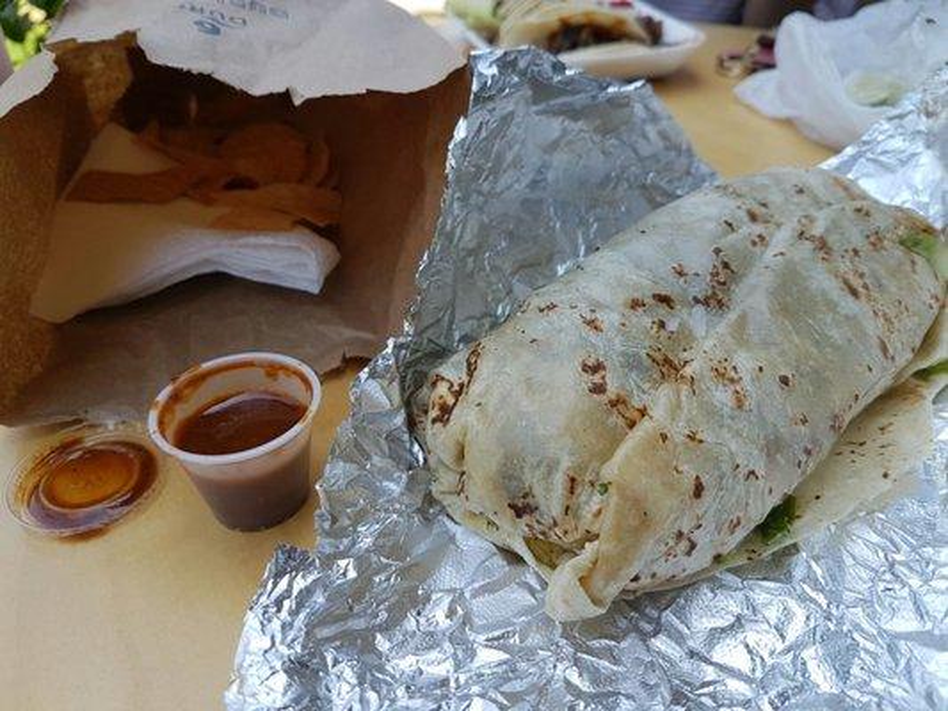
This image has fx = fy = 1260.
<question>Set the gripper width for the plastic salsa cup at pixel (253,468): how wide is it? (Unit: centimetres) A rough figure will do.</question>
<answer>6 centimetres.</answer>
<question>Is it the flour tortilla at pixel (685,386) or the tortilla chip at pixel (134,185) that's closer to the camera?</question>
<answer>The flour tortilla.</answer>
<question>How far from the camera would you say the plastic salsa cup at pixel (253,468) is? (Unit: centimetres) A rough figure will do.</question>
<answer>43 centimetres.</answer>
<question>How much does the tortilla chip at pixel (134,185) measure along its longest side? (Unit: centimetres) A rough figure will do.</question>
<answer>6 centimetres.</answer>
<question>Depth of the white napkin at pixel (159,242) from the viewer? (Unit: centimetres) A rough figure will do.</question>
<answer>54 centimetres.</answer>
